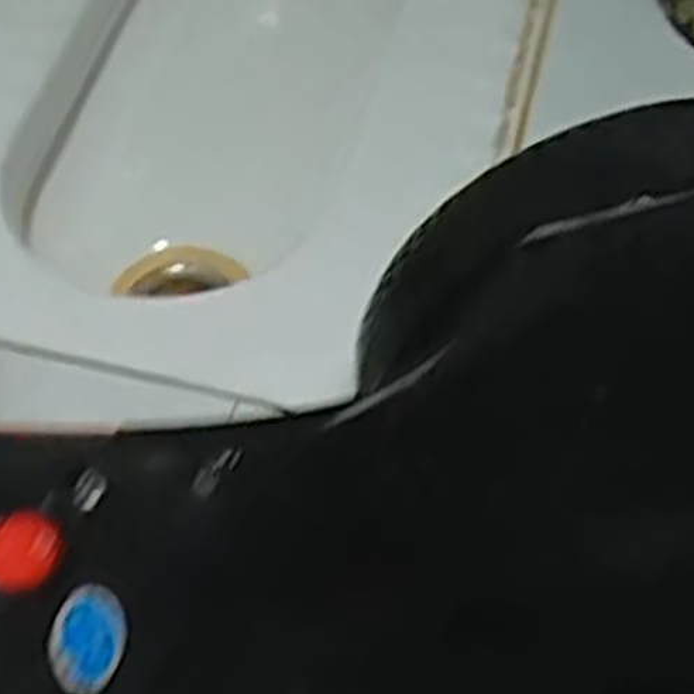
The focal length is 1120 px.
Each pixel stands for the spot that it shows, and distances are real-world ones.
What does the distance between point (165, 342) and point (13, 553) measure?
42.1cm

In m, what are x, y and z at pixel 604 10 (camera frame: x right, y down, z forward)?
(0.176, -0.230, 0.766)

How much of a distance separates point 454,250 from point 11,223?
383 mm

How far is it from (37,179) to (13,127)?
0.126 feet

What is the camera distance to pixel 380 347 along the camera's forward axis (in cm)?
43.9

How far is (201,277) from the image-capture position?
2.742 feet

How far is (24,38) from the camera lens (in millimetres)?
756

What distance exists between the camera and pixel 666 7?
2.477 ft

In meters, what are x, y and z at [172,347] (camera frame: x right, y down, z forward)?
(-0.101, 0.000, 0.645)

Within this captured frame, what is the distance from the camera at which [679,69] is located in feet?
2.533

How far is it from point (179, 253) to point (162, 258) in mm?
14

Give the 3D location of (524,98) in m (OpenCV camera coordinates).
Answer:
(0.114, -0.161, 0.722)

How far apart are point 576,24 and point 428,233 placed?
1.382 ft

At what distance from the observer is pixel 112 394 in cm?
62.7

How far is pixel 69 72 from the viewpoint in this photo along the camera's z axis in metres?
0.751

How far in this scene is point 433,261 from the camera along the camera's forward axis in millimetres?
420

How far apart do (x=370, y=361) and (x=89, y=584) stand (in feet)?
0.750

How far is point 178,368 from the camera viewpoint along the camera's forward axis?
25.06 inches
